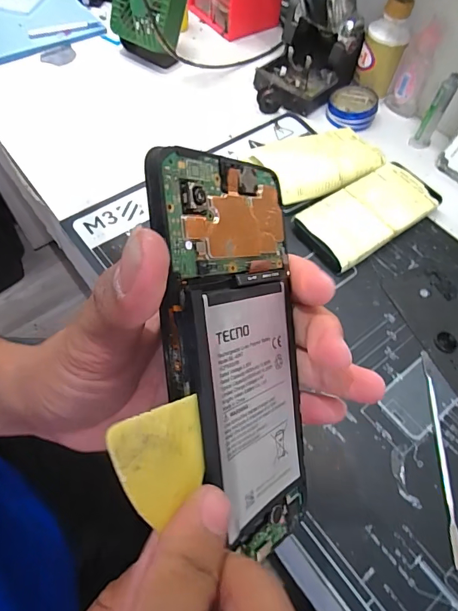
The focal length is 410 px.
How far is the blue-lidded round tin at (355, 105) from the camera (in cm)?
54.2
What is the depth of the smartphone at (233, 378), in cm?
15.7
